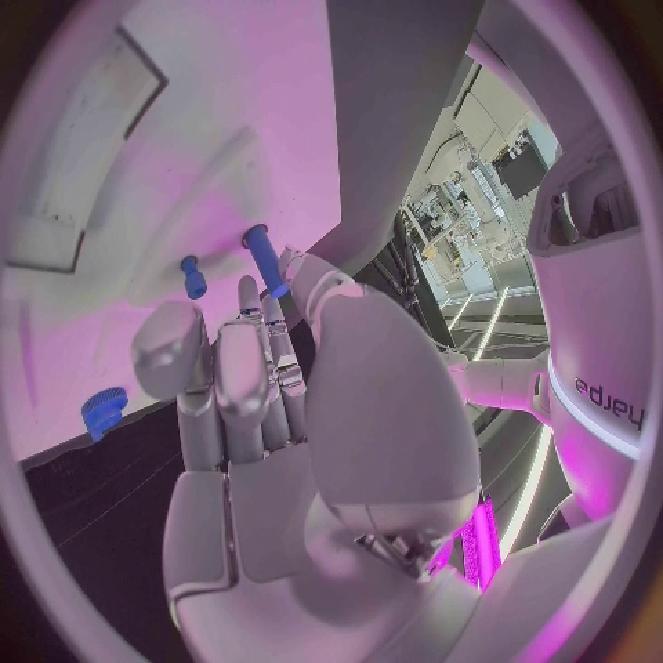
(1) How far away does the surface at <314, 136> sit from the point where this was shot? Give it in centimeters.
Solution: 9.4
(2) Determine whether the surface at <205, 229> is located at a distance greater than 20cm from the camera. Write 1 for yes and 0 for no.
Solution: 0
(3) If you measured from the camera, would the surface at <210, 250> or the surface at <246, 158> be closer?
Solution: surface at <246, 158>
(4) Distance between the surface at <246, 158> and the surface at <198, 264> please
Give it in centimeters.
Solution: 6.6
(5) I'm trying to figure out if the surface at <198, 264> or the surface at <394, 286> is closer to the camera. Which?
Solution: surface at <198, 264>
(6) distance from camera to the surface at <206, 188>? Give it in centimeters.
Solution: 7.4
